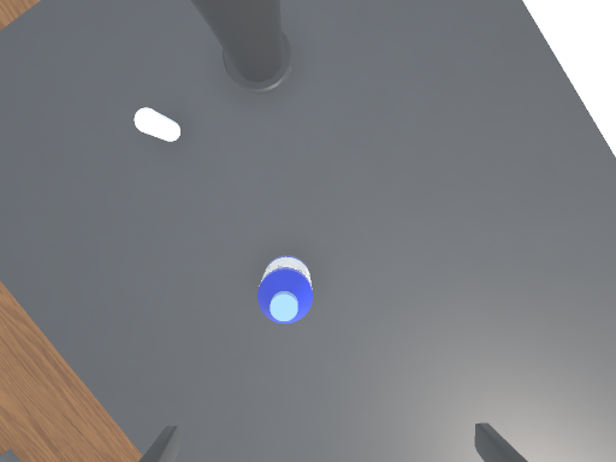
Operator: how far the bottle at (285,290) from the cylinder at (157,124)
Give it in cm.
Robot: 24.0
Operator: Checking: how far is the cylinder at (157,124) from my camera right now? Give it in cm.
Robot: 46.0
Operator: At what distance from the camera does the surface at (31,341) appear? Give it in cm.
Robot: 130.9
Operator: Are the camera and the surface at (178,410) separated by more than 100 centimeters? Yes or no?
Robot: no
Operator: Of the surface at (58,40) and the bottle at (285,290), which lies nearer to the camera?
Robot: bottle at (285,290)
